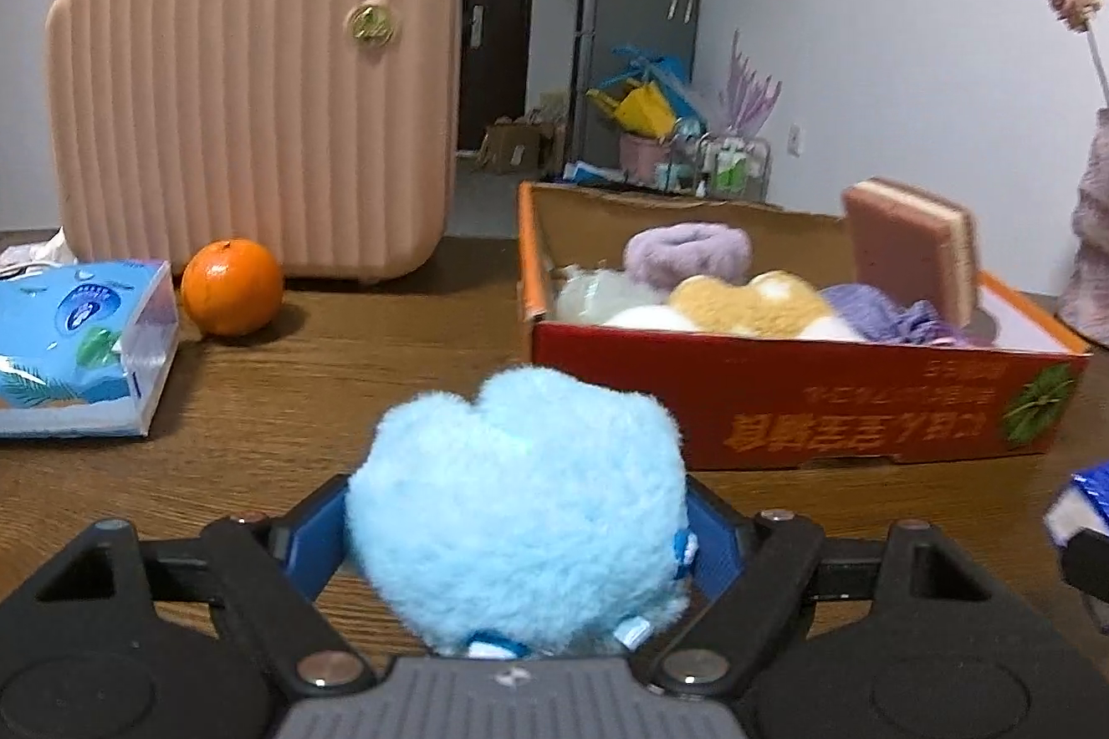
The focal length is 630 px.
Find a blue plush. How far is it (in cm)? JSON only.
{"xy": [519, 510], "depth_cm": 10.8}
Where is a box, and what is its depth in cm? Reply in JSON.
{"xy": [795, 393], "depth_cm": 24.5}
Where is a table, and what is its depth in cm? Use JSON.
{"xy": [352, 376], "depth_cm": 32.4}
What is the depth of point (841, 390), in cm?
24.4
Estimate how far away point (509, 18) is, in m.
4.179
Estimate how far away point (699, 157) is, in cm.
189.3
